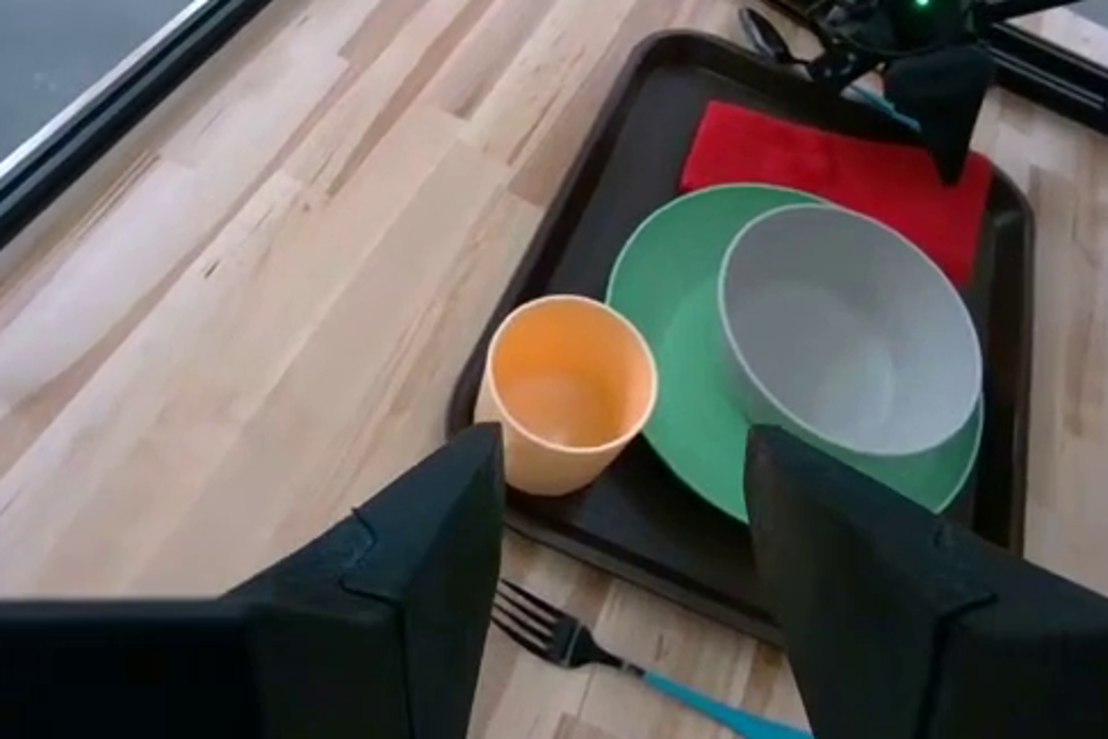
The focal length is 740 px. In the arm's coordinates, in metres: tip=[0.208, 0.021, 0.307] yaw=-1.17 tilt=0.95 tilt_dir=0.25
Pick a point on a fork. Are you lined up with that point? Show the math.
Fork: pixel (555, 637)
Going straight down, the gripper lands at: (459, 710)
Gap right in the picture ≈ 0.048 m
Gap up in the picture ≈ 0.036 m
Picture right, in the arm's axes = (cos(yaw), sin(yaw)) = (cos(-1.17), sin(-1.17)) = (0.390, -0.921)
Picture up, in the arm's axes = (-sin(yaw), cos(yaw)) = (0.921, 0.390)
Move = gap right × picture right + gap up × picture up = 0.048 × (0.390, -0.921) + 0.036 × (0.921, 0.390) = (0.052, -0.030) m
New position = tip + move = (0.208, 0.021) + (0.052, -0.030) = (0.260, -0.009) m
Distance to move = √(0.052² + (-0.030)²) = 0.060 m
Lined up (within 0.02 m)? 0.060 ≥ 0.02, so no
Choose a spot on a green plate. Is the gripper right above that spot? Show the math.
Green plate: pixel (666, 268)
Going straight down, the gripper lands at: (459, 710)
Gap right in the picture ≈ 0.115 m
Gap up in the picture ≈ 0.269 m
Picture right, in the arm's axes = (cos(yaw), sin(yaw)) = (cos(-1.17), sin(-1.17)) = (0.390, -0.921)
Picture up, in the arm's axes = (-sin(yaw), cos(yaw)) = (0.921, 0.390)
Move = gap right × picture right + gap up × picture up = 0.115 × (0.390, -0.921) + 0.269 × (0.921, 0.390) = (0.293, -0.001) m
New position = tip + move = (0.208, 0.021) + (0.293, -0.001) = (0.501, 0.020) m
Distance to move = √(0.293² + (-0.001)²) = 0.293 m
Lined up (within 0.02 m)? 0.293 ≥ 0.02, so no
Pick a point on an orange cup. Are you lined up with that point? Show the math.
Orange cup: pixel (571, 382)
Going straight down, the gripper lands at: (459, 710)
Gap right in the picture ≈ 0.049 m
Gap up in the picture ≈ 0.175 m
Picture right, in the arm's axes = (cos(yaw), sin(yaw)) = (cos(-1.17), sin(-1.17)) = (0.390, -0.921)
Picture up, in the arm's axes = (-sin(yaw), cos(yaw)) = (0.921, 0.390)
Move = gap right × picture right + gap up × picture up = 0.049 × (0.390, -0.921) + 0.175 × (0.921, 0.390) = (0.180, 0.023) m
New position = tip + move = (0.208, 0.021) + (0.180, 0.023) = (0.388, 0.044) m
Distance to move = √(0.180² + 0.023²) = 0.181 m
Lined up (within 0.02 m)? 0.181 ≥ 0.02, so no
